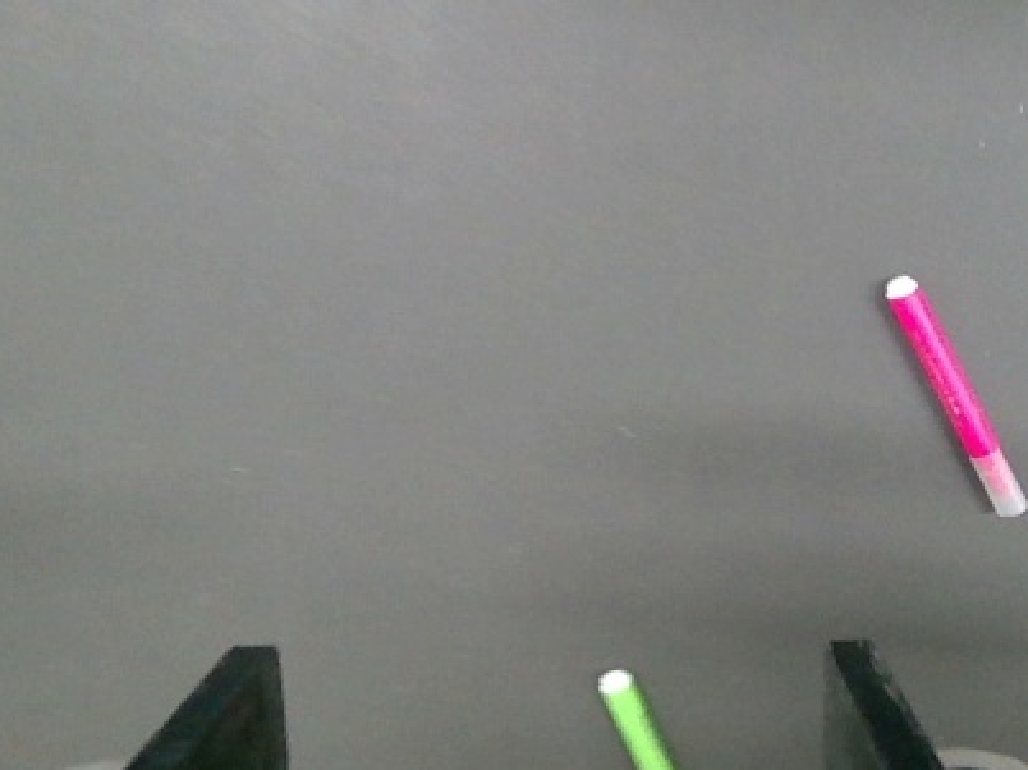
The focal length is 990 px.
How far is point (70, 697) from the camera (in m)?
0.50
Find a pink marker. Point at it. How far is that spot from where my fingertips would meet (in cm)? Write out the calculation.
Where the fingertips would meet: at (556, 713), depth ≈ 16.4 cm
Pink marker: at (914, 315), depth ≈ 46.7 cm
Forward = object depth − fingertip depth = 46.7 − 16.4 = 30.3 cm
Right of the fingertips ≈ 14.9 cm
Down from the fingertips ≈ -7.3 cm
Straight-line distance = √(forward² + right² + down²) = √(30.3² + 14.9² + (-7.3)²) = 34.5 cm
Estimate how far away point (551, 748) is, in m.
0.51
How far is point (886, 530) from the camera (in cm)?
49.4
